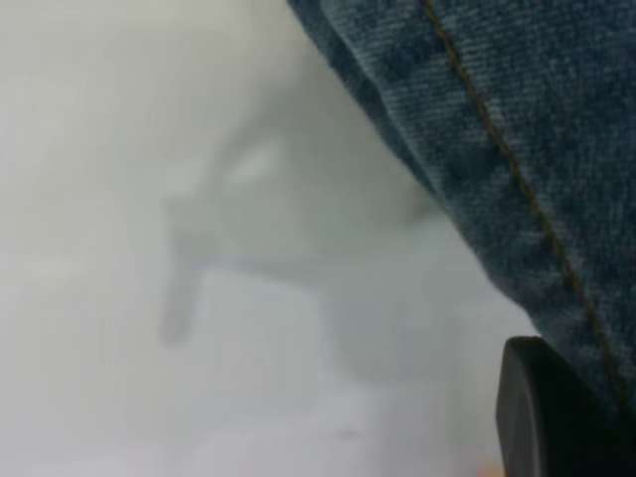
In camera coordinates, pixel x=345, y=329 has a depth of 22.9 centimeters.
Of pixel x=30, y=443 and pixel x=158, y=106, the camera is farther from pixel x=30, y=443.
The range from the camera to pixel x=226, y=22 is 19.2 centimeters.
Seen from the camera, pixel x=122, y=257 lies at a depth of 22.4 centimeters.
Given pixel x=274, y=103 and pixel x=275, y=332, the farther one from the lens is pixel x=275, y=332.
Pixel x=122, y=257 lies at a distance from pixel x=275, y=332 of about 6.3 centimeters.
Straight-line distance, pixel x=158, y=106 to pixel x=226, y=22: 3.6 centimeters.
